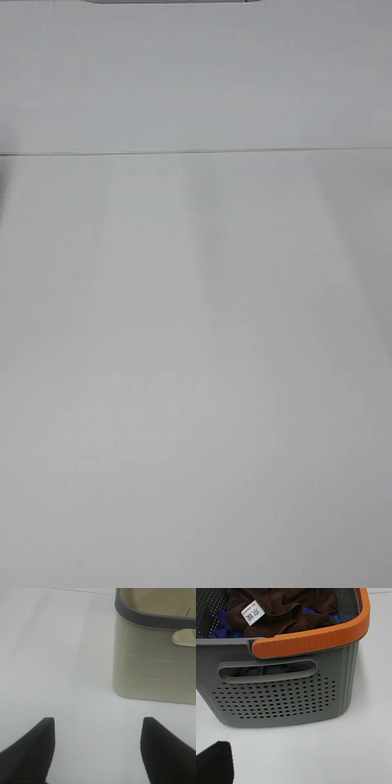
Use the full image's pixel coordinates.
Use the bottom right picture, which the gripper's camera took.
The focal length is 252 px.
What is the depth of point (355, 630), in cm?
28.7
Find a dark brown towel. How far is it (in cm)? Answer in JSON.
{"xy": [283, 606], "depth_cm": 43.3}
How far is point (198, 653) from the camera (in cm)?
28.8
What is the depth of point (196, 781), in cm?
8.8
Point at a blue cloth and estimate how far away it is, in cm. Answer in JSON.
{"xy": [224, 625], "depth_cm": 48.2}
